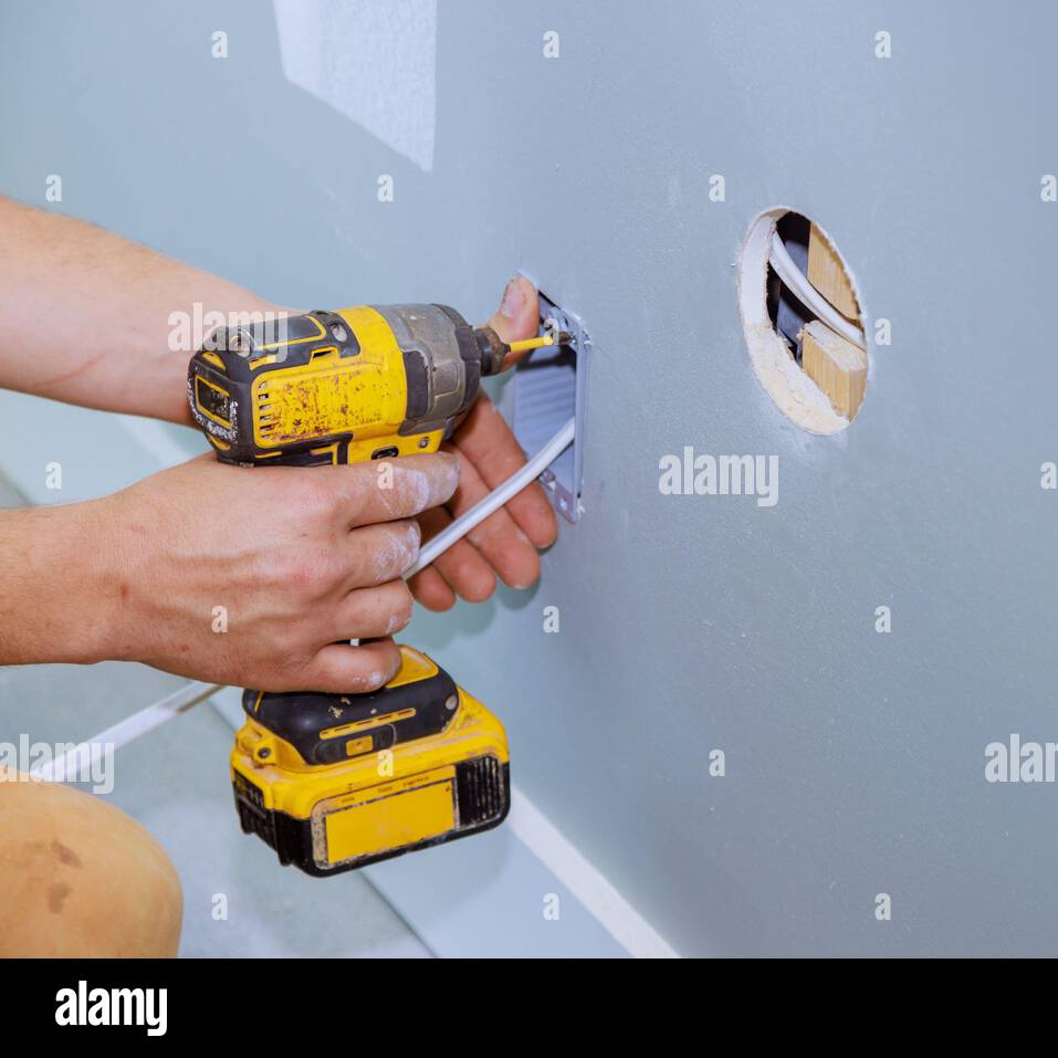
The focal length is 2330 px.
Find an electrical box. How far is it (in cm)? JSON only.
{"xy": [555, 405], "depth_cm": 103.6}
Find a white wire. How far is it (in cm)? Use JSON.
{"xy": [422, 561], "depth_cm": 98.0}
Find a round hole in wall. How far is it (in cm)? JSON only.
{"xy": [803, 320], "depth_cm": 88.3}
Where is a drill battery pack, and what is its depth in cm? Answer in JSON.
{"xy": [368, 771], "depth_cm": 96.2}
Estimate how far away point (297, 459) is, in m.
0.906
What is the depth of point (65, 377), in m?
1.012
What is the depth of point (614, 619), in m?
1.008
